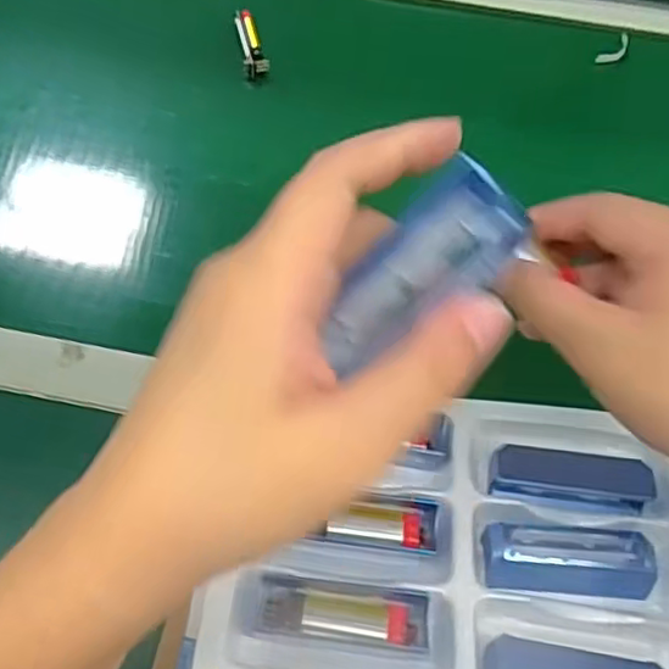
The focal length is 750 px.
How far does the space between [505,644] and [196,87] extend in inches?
46.61

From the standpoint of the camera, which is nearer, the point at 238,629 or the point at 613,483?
the point at 238,629

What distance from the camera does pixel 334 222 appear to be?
21.1 cm

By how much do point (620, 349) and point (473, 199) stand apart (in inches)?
4.27

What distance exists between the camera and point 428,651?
341mm

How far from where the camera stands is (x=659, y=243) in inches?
11.37

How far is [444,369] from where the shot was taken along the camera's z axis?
21.2cm

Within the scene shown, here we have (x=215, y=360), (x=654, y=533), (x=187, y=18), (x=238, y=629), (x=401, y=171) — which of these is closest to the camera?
(x=215, y=360)

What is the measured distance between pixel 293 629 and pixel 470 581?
0.284 feet

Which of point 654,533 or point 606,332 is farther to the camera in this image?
point 654,533

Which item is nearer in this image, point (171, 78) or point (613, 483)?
point (613, 483)

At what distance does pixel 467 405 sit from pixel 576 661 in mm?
135

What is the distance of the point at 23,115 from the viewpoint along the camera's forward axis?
1.367 m

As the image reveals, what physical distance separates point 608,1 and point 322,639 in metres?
0.641

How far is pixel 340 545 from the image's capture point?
1.218 feet

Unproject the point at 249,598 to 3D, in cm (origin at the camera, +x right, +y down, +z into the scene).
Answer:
(-3.9, 12.2, 34.3)

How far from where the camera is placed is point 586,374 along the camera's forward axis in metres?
0.300

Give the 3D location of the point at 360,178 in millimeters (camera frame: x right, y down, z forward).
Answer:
(7, -45, 216)

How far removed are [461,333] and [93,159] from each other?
1344 mm

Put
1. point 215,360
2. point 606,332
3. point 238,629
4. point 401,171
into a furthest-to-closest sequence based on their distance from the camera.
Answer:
point 238,629 → point 606,332 → point 401,171 → point 215,360

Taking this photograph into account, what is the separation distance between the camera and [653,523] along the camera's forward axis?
38.4cm

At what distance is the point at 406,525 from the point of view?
37.7 cm

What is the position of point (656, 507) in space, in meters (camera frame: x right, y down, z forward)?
(0.164, 0.088, 0.390)
